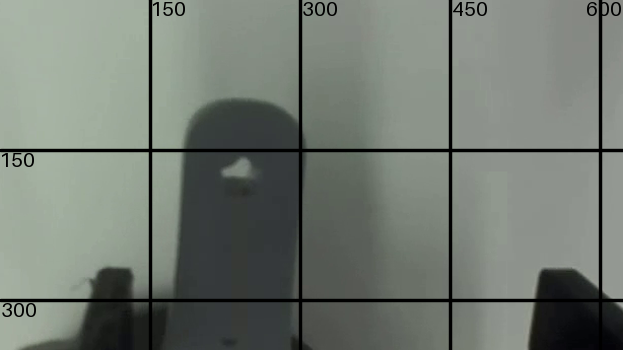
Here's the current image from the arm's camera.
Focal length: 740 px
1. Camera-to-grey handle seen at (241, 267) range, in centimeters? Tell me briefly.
15.3 cm or so.
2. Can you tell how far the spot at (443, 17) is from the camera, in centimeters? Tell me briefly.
I'd say 22.1 cm.
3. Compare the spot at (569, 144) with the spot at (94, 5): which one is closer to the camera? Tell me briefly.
The nearer one is the spot at (94, 5).
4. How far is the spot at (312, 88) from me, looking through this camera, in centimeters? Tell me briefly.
It's 21.9 cm away.
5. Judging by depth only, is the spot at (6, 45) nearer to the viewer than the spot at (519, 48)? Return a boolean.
true
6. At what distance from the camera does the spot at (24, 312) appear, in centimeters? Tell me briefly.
Close to 22.1 cm.
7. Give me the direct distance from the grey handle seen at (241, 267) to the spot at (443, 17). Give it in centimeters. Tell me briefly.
Straight line: 10.6 cm.
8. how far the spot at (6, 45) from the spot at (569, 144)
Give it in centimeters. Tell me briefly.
They're about 16.9 cm apart.
